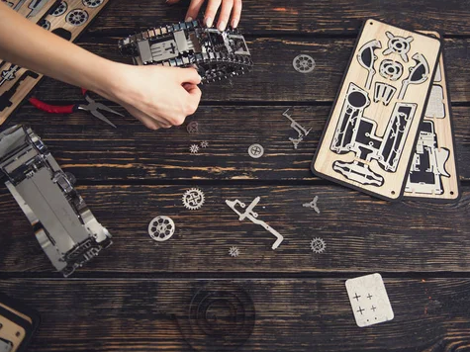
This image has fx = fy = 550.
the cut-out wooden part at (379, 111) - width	0.115 m
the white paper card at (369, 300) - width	0.057 m
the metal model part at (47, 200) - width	0.068 m
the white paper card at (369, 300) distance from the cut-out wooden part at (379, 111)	0.247 m
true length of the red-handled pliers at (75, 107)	0.121 m
